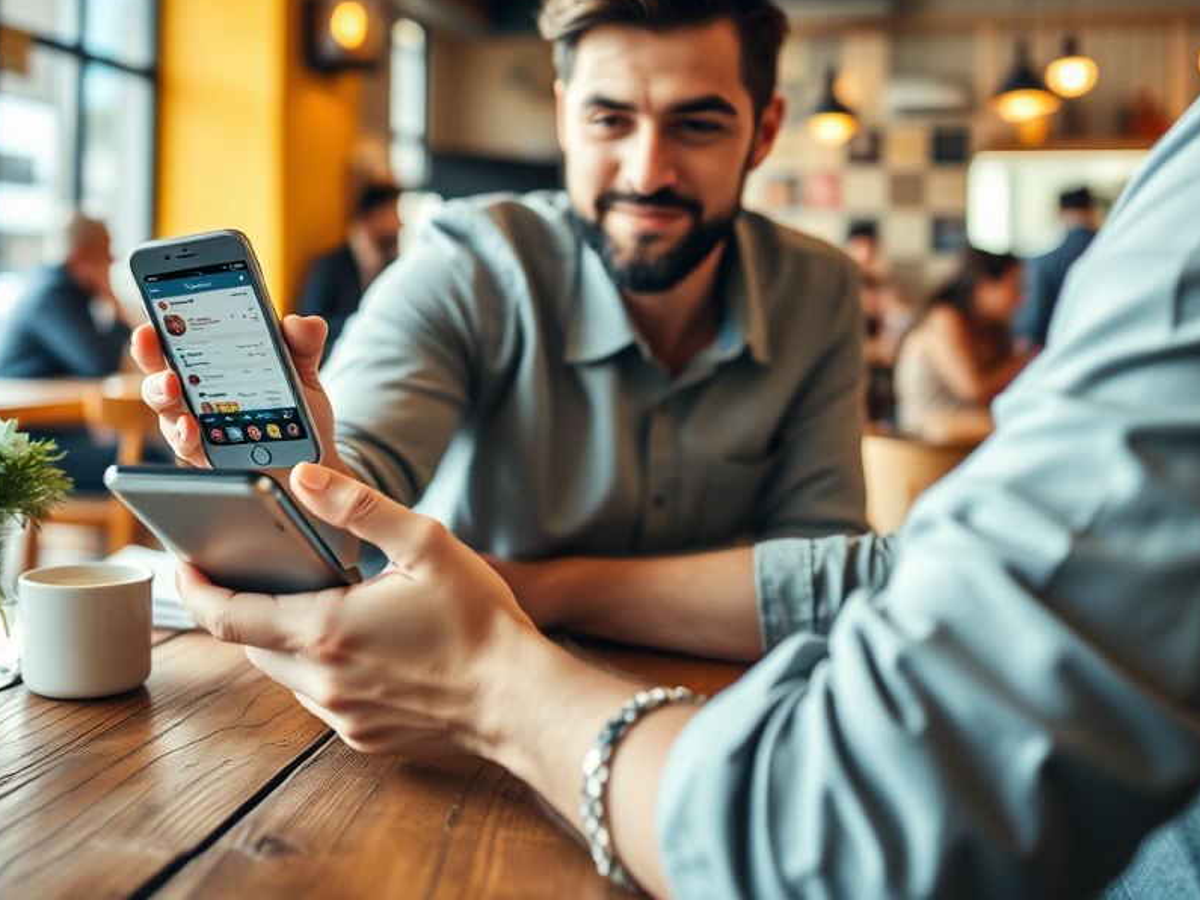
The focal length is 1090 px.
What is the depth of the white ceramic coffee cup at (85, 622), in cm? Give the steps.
Edge pixels: (86, 563), (86, 698)
Real span ≈ 11.1 cm
Apparent span = 698 − 563 = 135 px
Distance from the camera = focal length × real span ÷ apparent span = 1090 × 11.1 ÷ 135 = 89.6 cm
